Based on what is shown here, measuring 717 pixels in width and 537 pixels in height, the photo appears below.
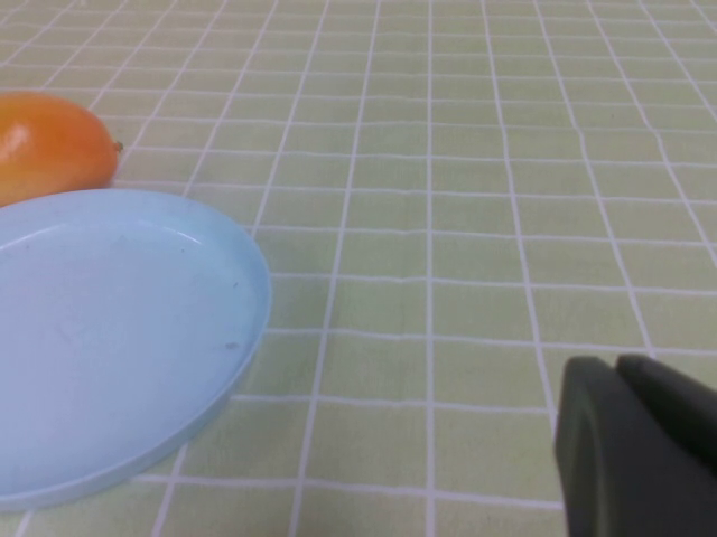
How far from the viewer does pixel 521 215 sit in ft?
1.31

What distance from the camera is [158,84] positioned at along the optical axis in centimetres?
52.5

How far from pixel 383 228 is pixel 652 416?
11.81 inches

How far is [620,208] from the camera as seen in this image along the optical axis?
1.324 feet

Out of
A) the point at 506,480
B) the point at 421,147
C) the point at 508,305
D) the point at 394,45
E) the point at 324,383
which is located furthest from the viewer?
the point at 394,45

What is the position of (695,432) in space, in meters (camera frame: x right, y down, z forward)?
(0.045, 0.020, 0.092)

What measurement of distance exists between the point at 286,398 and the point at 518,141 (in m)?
0.26

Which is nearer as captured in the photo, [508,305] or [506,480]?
[506,480]

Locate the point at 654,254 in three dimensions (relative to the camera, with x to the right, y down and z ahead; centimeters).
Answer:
(16.1, -1.6, 37.0)

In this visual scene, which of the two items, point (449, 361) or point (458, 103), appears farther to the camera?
point (458, 103)

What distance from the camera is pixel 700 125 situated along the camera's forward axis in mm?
478

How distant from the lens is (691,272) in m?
0.36

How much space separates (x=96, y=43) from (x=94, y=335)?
365 mm

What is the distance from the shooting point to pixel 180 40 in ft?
1.94

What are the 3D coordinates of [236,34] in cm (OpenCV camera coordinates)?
(-10.5, -22.0, 60.3)

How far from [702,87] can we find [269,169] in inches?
13.45

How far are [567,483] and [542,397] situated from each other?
18.8 cm

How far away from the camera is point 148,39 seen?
23.25 inches

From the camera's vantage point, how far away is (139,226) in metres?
0.37

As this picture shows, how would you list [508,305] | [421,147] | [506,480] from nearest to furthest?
[506,480]
[508,305]
[421,147]

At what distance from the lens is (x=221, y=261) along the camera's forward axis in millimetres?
353

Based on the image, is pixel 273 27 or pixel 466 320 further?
pixel 273 27

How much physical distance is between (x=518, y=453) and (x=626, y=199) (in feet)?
0.68
